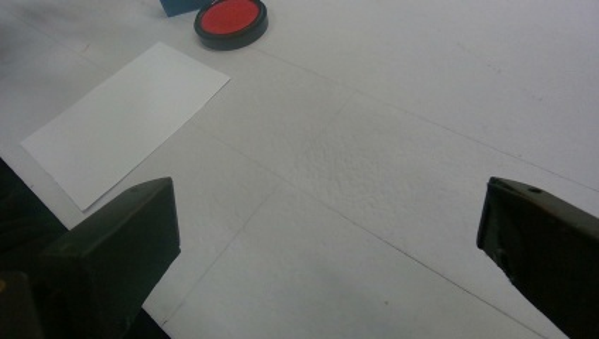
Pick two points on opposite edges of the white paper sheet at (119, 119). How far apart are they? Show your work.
Actual span ≈ 14.4 cm
Edges: (52, 176), (192, 59)
Span in the image = √((192 − 52)² + (176 − 59)²) = 182 px
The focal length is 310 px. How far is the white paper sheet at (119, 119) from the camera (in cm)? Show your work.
Depth = focal length × actual span ÷ span in the image = 310 × 14.4 ÷ 182 = 24.5 cm
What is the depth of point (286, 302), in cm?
16.3
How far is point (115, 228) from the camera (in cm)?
6.7
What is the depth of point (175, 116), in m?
0.242
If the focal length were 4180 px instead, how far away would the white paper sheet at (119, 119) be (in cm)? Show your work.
Depth = focal length × actual span ÷ span in the image = 4180 × 14.4 ÷ 182 = 330.7 cm
